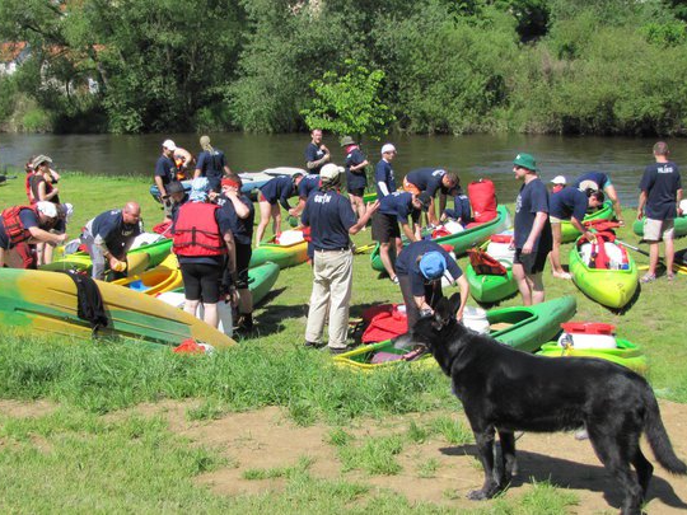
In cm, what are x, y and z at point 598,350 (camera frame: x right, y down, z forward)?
(229, 84, 800)

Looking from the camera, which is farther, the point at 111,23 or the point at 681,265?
the point at 111,23

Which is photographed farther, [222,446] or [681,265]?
[681,265]

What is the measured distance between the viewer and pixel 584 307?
1045 cm

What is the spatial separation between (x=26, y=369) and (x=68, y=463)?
1.60 meters

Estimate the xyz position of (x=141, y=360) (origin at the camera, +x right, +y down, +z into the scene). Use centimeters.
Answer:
(-158, 81, 687)

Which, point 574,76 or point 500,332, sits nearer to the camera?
point 500,332

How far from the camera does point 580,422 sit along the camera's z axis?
4.44 meters

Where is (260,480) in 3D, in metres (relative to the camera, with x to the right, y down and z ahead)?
(-0.48, 1.28, 5.04)

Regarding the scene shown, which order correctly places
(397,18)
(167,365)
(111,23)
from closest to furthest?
(167,365), (397,18), (111,23)

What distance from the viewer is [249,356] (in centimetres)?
704

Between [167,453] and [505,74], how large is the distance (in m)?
37.8

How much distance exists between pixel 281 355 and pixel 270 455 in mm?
2234

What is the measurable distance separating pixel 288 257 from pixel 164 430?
7096mm

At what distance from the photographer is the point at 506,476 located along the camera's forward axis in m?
4.82

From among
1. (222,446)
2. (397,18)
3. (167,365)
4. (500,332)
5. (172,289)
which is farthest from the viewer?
(397,18)

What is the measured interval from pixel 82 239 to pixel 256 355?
15.8 feet

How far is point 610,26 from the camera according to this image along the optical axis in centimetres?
4460

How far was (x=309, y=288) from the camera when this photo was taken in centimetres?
1170

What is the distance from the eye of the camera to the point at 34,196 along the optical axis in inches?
489

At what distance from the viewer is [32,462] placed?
5166 mm

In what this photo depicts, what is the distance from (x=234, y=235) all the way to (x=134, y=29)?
38129 millimetres

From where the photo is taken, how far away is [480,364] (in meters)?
4.75
